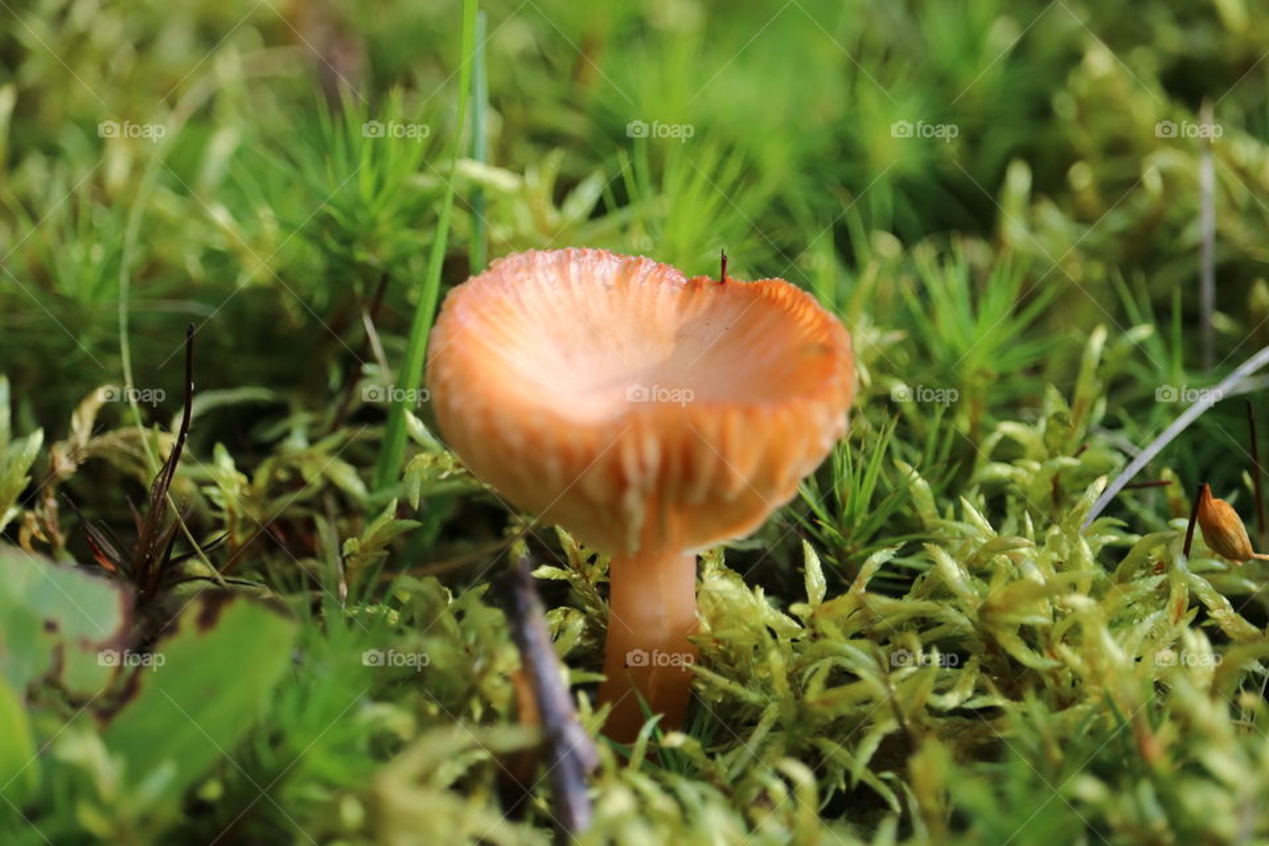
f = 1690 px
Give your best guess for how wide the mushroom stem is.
8 mm
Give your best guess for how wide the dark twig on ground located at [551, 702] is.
3 mm
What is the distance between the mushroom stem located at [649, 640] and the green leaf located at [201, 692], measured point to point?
40 mm
